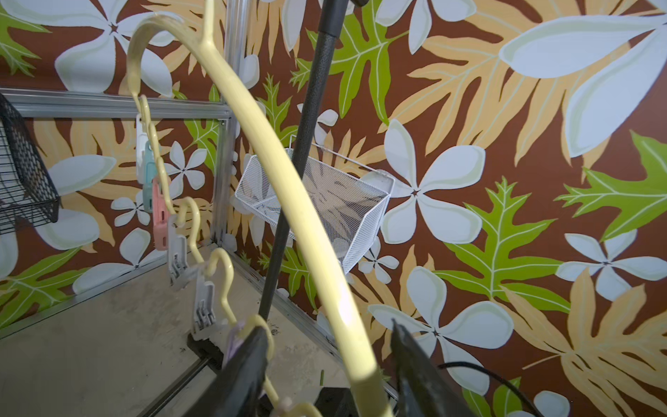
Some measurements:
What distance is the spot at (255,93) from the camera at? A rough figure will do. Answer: 57 cm
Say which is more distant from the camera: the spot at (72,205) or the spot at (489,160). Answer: the spot at (72,205)
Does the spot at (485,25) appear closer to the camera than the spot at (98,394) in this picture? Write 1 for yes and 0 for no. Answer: 1
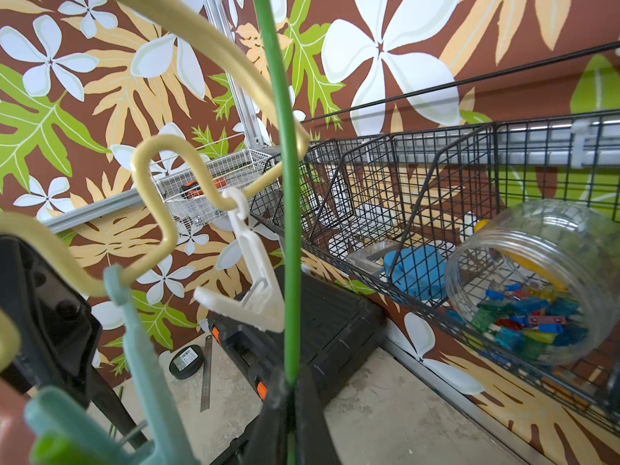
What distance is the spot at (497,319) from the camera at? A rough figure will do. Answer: 21 cm
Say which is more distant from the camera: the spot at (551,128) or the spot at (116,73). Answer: the spot at (116,73)
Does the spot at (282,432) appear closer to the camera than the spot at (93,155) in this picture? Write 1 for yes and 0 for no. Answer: 1
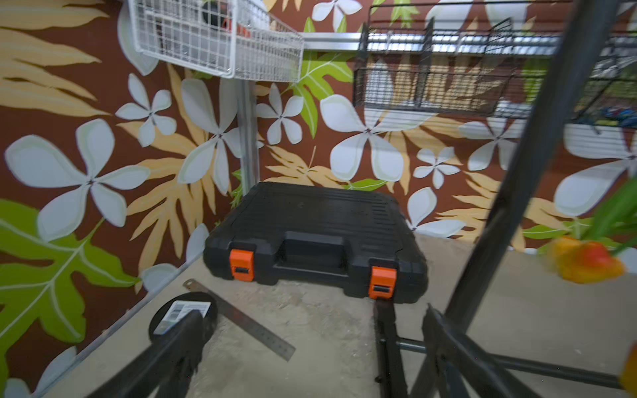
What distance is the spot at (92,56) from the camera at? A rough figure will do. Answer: 27 cm
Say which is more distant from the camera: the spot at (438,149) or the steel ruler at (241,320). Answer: the spot at (438,149)
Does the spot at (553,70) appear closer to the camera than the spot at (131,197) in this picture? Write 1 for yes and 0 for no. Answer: 1
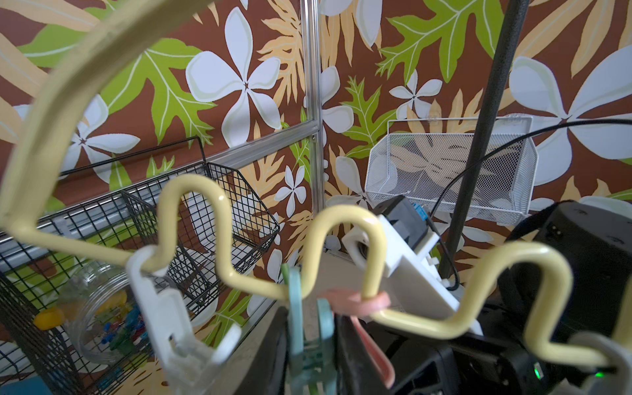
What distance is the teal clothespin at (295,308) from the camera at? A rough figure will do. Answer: 8 cm
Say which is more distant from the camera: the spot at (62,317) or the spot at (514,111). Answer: the spot at (514,111)
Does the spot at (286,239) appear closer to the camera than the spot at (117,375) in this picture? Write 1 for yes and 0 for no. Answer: 0
